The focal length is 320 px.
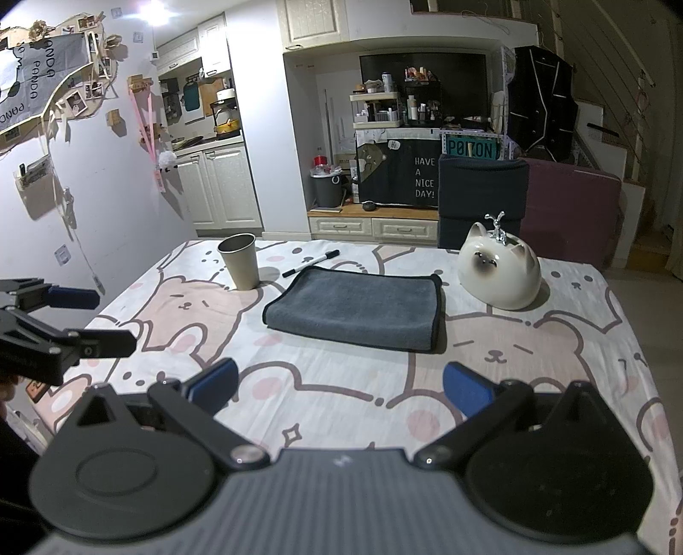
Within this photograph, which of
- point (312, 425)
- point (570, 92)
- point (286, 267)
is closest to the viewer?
point (312, 425)

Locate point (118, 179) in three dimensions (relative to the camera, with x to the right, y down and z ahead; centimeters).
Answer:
(-83.9, -41.6, 91.8)

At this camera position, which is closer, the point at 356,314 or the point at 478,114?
the point at 356,314

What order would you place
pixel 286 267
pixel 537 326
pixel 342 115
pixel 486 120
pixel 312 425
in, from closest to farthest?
pixel 312 425 → pixel 537 326 → pixel 286 267 → pixel 486 120 → pixel 342 115

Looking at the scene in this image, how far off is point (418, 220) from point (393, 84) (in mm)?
988

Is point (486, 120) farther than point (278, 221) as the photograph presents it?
No

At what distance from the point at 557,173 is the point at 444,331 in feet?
5.285

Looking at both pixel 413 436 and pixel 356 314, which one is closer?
pixel 413 436

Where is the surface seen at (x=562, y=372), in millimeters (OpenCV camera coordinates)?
(332, 124, 382)

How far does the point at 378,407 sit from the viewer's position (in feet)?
1.307

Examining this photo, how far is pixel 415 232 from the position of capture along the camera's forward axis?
2209 millimetres

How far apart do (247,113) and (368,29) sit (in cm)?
107.8

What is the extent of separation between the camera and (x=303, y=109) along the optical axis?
209.3 cm

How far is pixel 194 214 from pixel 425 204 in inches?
83.21

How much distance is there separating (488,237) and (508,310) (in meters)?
0.137

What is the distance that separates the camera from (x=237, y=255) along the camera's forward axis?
23.90 inches

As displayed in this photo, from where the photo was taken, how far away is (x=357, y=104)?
1970 millimetres

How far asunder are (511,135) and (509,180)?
81.0 cm

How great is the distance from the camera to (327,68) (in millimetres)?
2080

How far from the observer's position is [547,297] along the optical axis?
528mm

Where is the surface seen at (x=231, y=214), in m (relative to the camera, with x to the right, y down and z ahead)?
(-0.987, -0.675, 2.664)

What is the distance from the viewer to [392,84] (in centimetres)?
180.2

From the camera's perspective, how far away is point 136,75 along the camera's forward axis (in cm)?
82.9
